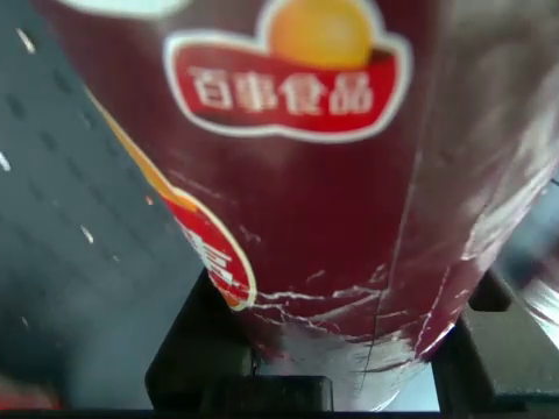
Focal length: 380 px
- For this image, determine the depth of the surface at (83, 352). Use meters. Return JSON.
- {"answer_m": 0.306}
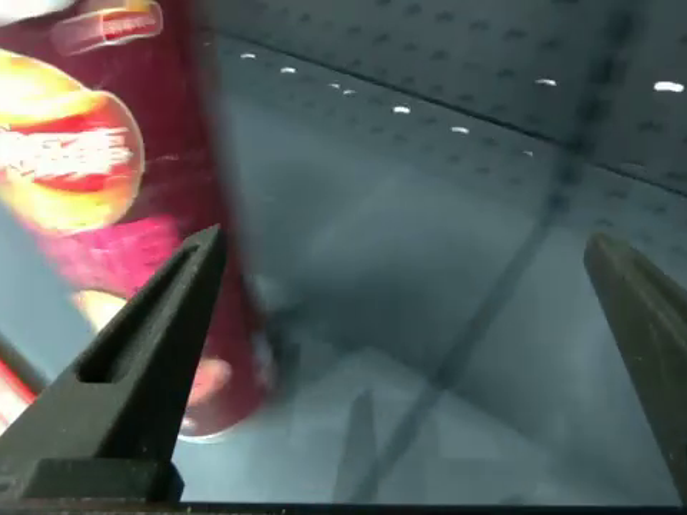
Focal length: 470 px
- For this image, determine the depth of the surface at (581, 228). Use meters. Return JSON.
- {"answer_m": 0.326}
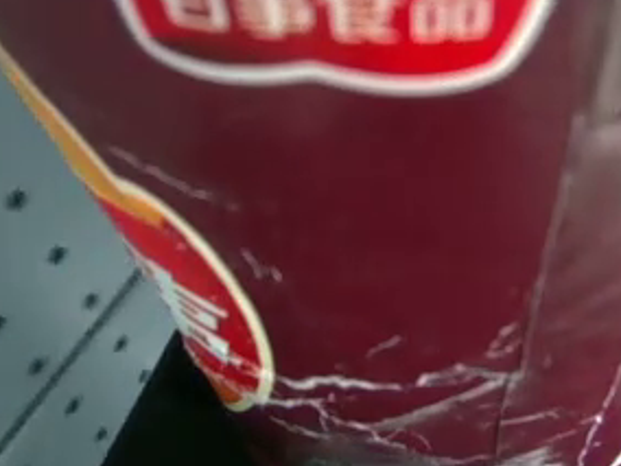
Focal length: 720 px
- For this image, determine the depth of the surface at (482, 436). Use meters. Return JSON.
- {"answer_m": 0.064}
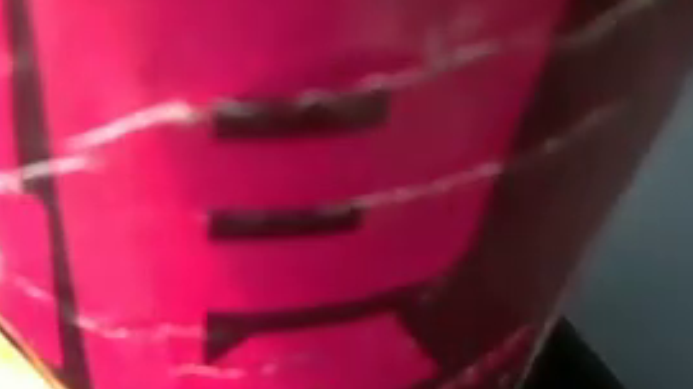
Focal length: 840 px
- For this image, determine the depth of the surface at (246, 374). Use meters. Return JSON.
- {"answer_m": 0.051}
